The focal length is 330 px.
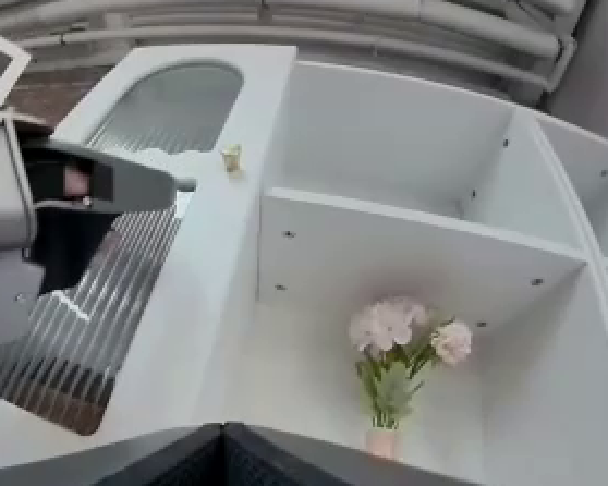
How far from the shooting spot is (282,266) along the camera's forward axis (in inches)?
17.01

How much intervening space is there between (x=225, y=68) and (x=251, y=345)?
43.7 cm

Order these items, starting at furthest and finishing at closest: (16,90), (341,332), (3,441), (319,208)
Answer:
(16,90)
(341,332)
(319,208)
(3,441)

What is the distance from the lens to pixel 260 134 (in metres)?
0.365

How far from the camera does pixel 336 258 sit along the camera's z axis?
1.320 ft

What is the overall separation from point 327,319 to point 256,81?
36.9cm

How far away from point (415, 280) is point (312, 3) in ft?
3.166

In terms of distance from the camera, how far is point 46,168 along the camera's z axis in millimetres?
132

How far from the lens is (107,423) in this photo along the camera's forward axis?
6.82 inches

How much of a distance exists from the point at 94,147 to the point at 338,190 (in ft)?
1.557

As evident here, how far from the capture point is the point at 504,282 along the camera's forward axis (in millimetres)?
402

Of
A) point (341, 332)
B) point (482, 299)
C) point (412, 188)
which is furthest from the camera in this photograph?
point (412, 188)

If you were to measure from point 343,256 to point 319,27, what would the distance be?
101.6 cm

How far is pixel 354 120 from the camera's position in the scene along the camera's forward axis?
0.600 metres

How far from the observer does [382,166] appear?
0.668 meters

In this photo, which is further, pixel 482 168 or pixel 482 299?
pixel 482 168

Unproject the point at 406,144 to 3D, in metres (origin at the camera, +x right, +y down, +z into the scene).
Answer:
(0.197, -0.185, 0.626)

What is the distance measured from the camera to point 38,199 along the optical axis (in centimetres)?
13.2

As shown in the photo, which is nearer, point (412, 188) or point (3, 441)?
point (3, 441)

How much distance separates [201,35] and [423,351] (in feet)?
4.011

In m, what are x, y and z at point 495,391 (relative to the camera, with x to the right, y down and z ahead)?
(0.290, 0.209, 0.447)

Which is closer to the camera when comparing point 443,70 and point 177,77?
point 177,77

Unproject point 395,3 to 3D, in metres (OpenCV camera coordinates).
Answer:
(0.315, -0.738, 0.926)
